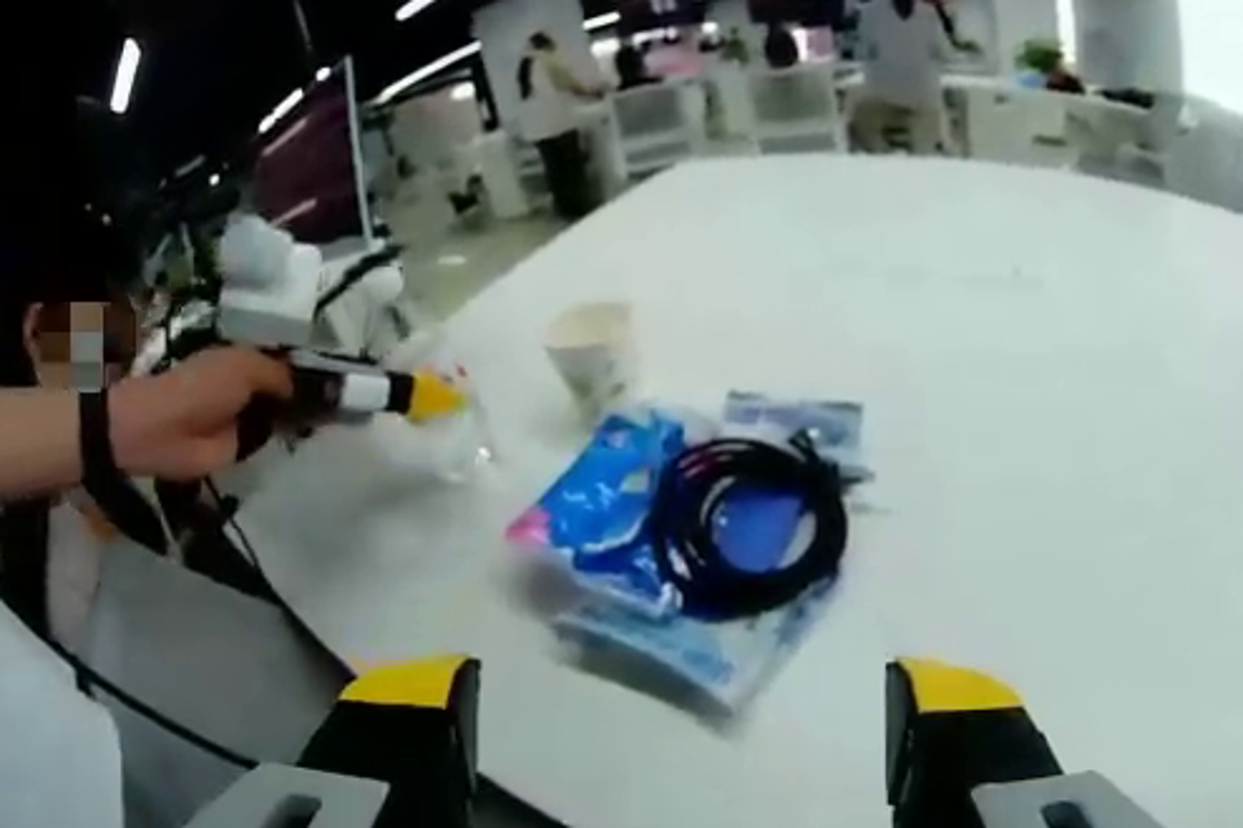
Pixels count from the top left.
**Question:** narrower than 10 centimetres, the cup at column 574, row 348? (yes/no)
**Answer:** Yes.

**Question:** What is the depth value of the cup at column 574, row 348? Use a full sentence.
**Answer:** Seen from the camera, the cup at column 574, row 348 lies at a depth of 36.5 centimetres.

